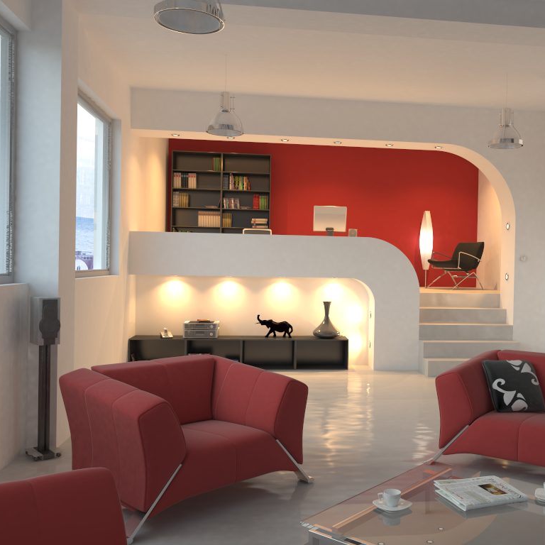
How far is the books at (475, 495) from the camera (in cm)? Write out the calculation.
Endpoints: (433, 482), (527, 499)
True size ≈ 45.5 cm
Apparent size = √((527 - 433)² + (499 - 482)²) = 96 px
Focal length ≈ 630 px
Depth = focal length · true size / apparent size = 630 · 45.5 / 96 = 298.6 cm
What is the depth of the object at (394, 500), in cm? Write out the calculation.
Endpoints: (372, 503), (411, 503)
True size ≈ 17.5 cm
Apparent size = 411 - 372 = 39 px
Depth = focal length · true size / apparent size = 630 · 17.5 / 39 = 282.7 cm
